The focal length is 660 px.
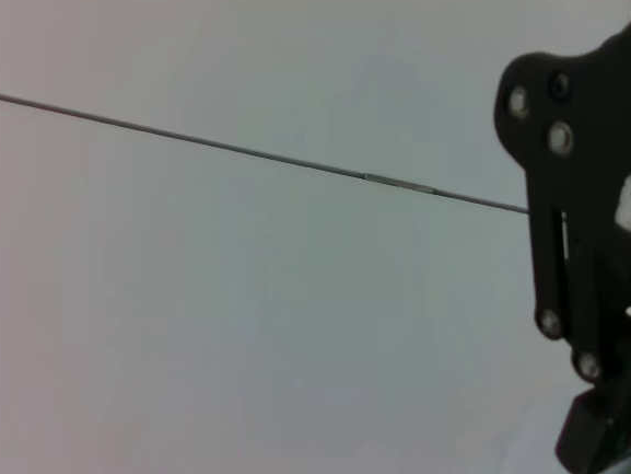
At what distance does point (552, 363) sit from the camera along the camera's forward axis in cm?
41.7

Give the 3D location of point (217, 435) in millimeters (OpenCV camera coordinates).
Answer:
(-57, 115, 388)

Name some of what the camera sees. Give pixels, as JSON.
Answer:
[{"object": "black linkage", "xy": [581, 242]}]

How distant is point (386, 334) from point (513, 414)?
3.47 inches

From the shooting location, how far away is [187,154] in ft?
1.413

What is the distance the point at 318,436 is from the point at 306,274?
0.097 m

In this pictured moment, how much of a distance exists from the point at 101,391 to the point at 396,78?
0.275 metres

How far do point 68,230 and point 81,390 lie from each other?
0.098 m

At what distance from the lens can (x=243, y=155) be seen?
1.425 ft

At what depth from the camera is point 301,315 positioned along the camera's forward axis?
0.411 meters

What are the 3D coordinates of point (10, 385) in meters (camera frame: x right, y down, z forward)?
(-0.176, 0.086, 0.384)

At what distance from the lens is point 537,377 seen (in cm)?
41.4

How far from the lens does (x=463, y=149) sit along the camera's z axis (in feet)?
1.467

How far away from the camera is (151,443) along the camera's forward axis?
15.12 inches

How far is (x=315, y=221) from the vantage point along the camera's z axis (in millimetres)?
428
